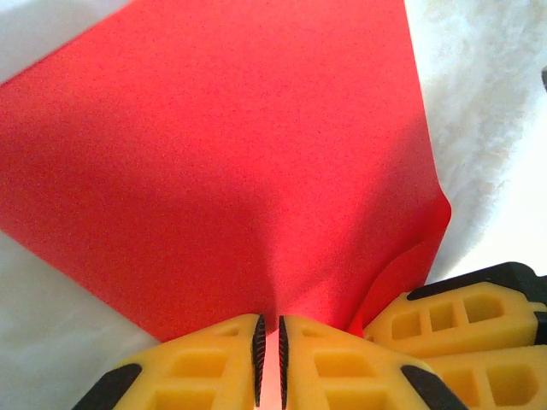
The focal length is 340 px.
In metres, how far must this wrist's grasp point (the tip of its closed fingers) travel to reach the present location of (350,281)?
0.032

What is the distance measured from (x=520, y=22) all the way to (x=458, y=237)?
8.5cm

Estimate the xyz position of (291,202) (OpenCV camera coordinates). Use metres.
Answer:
(0.006, -0.001, 0.085)

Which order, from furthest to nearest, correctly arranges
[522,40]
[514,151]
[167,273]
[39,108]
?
1. [514,151]
2. [522,40]
3. [167,273]
4. [39,108]

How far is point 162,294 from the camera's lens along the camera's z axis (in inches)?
2.88

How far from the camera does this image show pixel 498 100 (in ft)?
0.423

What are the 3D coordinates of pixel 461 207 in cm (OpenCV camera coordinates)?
(8.2, 0.0, 14.1)

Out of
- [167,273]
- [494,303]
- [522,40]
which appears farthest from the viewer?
[522,40]

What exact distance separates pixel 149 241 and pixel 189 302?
0.019m

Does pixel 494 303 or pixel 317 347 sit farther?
pixel 494 303

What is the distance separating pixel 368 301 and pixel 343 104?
68 millimetres

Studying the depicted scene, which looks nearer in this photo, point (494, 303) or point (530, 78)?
point (494, 303)

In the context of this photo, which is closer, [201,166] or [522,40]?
[201,166]

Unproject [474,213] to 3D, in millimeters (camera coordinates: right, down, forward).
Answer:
(93, 2, 150)

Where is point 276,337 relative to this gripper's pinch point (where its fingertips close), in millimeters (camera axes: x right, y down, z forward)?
(2, 3, 4)

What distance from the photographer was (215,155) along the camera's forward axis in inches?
2.77

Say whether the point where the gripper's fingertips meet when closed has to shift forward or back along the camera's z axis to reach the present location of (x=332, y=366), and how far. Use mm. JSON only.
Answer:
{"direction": "back", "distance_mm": 22}

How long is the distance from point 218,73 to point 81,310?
0.174 ft

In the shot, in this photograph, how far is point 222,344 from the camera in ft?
0.236

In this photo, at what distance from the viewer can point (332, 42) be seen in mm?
77

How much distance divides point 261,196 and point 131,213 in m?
0.029

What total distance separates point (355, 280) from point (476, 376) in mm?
40

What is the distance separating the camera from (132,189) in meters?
0.063

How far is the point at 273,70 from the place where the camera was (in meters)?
0.071

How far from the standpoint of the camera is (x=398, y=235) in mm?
117

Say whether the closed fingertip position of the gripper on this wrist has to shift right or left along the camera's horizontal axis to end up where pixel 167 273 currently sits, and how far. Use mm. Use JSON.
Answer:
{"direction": "left", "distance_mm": 22}

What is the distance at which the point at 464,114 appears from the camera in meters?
0.119
